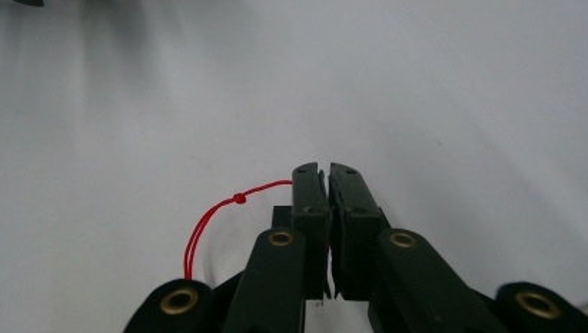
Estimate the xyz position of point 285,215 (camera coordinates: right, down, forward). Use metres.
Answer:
(-0.002, 0.014, 0.087)

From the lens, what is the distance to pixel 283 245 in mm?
66

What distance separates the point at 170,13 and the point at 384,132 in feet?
0.598

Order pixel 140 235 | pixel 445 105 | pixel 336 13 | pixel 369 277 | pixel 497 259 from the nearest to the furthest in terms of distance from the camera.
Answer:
pixel 369 277 < pixel 497 259 < pixel 140 235 < pixel 445 105 < pixel 336 13

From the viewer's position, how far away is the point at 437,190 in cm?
13.8

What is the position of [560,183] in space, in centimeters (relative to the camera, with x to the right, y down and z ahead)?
(11.5, 0.7, 13.4)

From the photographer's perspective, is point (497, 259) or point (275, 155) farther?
point (275, 155)

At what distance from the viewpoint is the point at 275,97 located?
0.175m

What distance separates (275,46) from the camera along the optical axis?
0.198 m

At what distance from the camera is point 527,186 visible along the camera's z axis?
13.5 cm

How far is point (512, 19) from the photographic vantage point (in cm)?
18.9

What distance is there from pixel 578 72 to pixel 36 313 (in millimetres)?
282

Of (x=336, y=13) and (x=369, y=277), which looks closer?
(x=369, y=277)

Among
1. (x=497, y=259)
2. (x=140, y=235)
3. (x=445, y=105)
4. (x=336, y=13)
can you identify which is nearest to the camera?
(x=497, y=259)

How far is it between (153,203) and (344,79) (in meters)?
0.121

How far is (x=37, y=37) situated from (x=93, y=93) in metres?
0.091

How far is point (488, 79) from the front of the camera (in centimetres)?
16.7

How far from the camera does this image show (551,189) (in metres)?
0.133

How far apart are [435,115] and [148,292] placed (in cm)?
15.7

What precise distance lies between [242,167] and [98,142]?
8.7 cm

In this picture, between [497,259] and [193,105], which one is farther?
[193,105]

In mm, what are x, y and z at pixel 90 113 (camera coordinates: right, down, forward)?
(-121, -32, 184)

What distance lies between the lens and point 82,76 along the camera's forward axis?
0.664 feet
